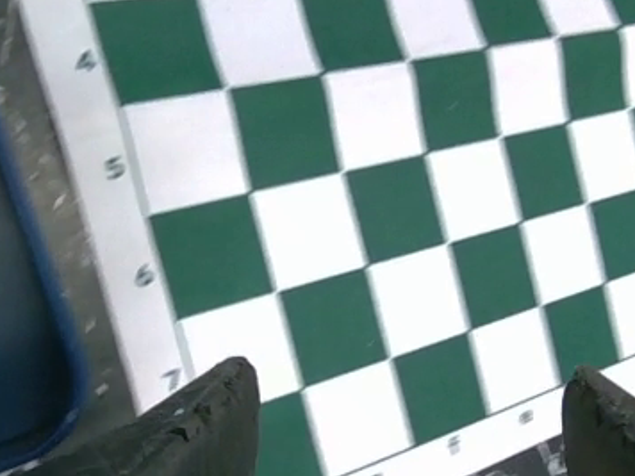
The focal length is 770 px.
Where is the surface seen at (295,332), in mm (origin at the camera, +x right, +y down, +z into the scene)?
(-7, 35, 286)

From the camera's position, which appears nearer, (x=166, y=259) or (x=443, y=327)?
(x=166, y=259)

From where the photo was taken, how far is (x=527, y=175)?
0.325 m

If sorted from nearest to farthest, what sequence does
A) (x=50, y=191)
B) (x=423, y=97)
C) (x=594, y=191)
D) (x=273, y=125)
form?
1. (x=50, y=191)
2. (x=273, y=125)
3. (x=423, y=97)
4. (x=594, y=191)

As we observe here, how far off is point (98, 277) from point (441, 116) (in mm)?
145

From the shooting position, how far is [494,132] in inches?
12.66

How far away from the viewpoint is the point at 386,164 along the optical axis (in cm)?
30.4

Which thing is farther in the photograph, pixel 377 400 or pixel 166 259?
pixel 377 400

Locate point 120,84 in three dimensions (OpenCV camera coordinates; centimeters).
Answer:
(-6.5, -5.1, 27.3)

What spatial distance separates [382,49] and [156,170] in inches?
3.95

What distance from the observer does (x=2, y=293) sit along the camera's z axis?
256mm

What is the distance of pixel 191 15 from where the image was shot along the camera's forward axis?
0.928ft

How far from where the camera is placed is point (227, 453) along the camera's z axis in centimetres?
12.5

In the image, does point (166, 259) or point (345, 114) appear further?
point (345, 114)

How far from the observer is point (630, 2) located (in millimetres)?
351

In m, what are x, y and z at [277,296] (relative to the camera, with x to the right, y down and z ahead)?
(-0.014, 0.022, 0.285)

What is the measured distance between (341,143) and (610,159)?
131 mm

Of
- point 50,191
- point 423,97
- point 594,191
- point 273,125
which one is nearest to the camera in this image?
point 50,191

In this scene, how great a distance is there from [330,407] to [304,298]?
1.66 inches

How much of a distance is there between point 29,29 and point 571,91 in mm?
216

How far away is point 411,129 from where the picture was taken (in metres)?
0.308

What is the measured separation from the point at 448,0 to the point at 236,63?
0.095 metres

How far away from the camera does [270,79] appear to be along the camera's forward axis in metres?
0.290
